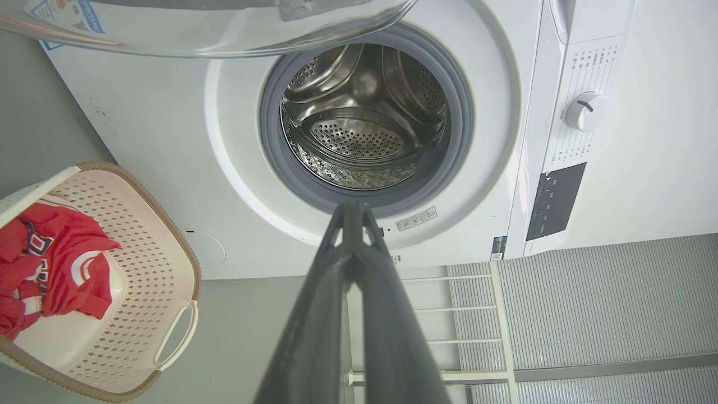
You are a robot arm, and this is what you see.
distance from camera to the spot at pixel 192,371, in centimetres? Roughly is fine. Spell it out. sixty-five centimetres
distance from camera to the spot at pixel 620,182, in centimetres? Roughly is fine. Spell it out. fifty-one centimetres
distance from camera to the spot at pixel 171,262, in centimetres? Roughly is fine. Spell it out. fifty centimetres
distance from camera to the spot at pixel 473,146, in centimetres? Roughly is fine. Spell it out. forty-five centimetres
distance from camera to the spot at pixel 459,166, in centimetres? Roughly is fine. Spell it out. forty-seven centimetres
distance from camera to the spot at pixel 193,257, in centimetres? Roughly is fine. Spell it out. fifty centimetres
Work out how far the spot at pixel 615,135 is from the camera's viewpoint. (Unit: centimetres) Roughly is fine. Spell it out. forty-five centimetres
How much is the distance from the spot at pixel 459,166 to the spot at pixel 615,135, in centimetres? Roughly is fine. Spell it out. twenty-seven centimetres
